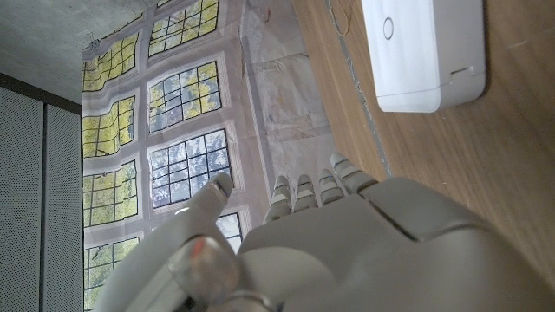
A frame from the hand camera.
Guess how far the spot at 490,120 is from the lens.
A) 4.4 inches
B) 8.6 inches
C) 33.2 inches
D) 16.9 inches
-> A
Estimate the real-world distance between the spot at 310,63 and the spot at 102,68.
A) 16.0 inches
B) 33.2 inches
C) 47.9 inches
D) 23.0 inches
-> B
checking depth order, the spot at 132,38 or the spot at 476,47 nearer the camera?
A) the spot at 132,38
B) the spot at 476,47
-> B
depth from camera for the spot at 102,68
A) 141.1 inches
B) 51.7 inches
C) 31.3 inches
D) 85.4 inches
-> C
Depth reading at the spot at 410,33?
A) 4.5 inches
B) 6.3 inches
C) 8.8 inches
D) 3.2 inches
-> A
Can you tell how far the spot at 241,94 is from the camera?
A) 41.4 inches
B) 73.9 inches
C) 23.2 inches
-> C
